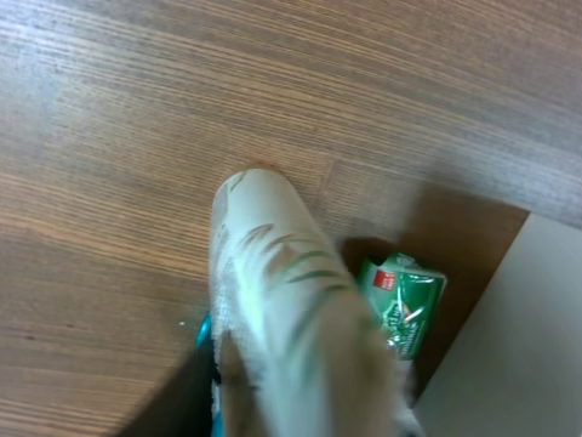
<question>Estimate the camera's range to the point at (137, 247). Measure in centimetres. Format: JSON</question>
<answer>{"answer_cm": 24.3}</answer>
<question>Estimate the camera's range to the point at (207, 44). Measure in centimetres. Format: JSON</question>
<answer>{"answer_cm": 21.5}</answer>
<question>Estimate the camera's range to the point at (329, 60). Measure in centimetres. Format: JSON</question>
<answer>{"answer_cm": 23.0}</answer>
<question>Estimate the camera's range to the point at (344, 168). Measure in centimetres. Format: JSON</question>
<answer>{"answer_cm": 25.1}</answer>
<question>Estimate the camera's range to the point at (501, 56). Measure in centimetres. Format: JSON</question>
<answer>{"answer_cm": 24.7}</answer>
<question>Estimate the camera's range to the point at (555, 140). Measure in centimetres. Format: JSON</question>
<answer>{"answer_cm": 27.2}</answer>
